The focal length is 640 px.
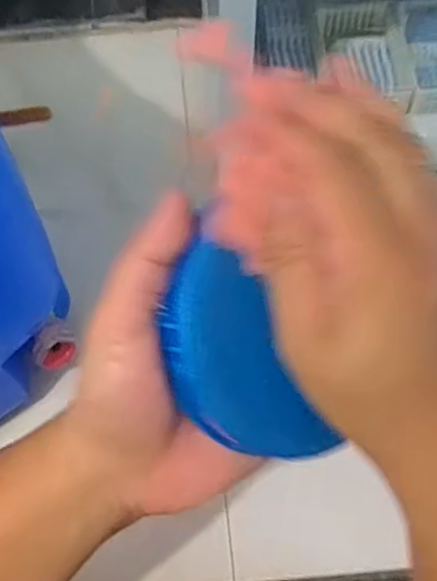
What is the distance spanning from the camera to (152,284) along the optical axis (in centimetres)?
25.7

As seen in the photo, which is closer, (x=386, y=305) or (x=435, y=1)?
(x=386, y=305)

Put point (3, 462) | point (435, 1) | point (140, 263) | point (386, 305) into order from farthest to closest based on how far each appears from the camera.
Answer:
point (435, 1) → point (3, 462) → point (140, 263) → point (386, 305)

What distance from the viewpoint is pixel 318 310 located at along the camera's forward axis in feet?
0.762

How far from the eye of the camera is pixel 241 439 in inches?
10.57

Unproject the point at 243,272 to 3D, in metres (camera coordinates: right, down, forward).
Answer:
(0.010, -0.007, 0.249)

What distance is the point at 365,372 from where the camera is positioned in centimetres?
22.9

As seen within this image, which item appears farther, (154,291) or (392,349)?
(154,291)

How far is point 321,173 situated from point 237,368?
0.083 metres

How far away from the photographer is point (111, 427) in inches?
10.32

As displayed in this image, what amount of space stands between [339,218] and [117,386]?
110 millimetres

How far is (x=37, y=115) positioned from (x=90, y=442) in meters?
0.414

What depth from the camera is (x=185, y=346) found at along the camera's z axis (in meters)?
0.260

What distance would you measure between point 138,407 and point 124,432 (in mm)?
13

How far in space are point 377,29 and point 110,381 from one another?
51.2 cm

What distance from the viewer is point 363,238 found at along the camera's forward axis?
0.223 m

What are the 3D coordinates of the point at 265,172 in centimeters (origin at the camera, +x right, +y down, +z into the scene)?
(1.7, -4.4, 23.8)

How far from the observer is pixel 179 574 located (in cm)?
47.5

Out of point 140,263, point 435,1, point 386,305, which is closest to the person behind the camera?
point 386,305

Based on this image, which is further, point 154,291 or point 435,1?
point 435,1

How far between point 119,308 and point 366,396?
10.1cm

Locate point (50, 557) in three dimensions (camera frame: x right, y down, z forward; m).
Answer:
(-0.072, 0.115, 0.270)

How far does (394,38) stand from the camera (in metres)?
0.617
